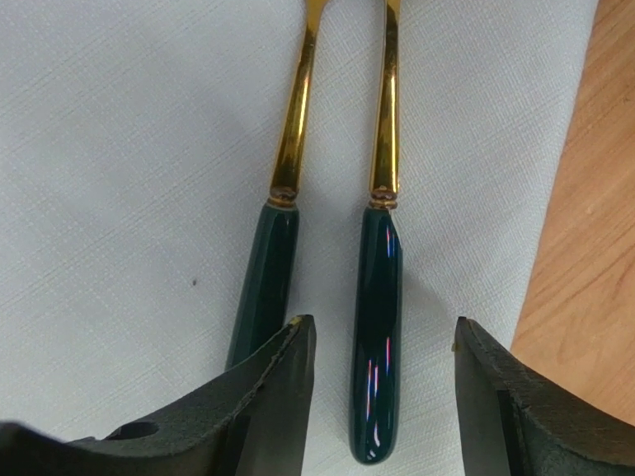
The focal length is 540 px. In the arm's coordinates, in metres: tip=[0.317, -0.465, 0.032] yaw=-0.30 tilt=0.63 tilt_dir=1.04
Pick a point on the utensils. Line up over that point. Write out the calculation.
Utensils: at (388, 122)
Spot straight below the gripper: (382, 323)
Error right in the picture ≈ 0.001 m
Error up in the picture ≈ 0.057 m
Picture right, in the arm's axes = (cos(yaw), sin(yaw)) = (cos(-0.30), sin(-0.30)) = (0.955, -0.296)
Picture up, in the arm's axes = (-sin(yaw), cos(yaw)) = (0.296, 0.955)
Move = error right · picture right + error up · picture up = 0.001 · (0.955, -0.296) + 0.057 · (0.296, 0.955) = (0.018, 0.054) m
Goal = tip + move = (0.317, -0.465) + (0.018, 0.054) = (0.335, -0.411) m
Length of the move = √(0.018² + 0.054²) = 0.057 m
Lined up before the move (within 0.02 m)? 0.057 ≥ 0.02, so no
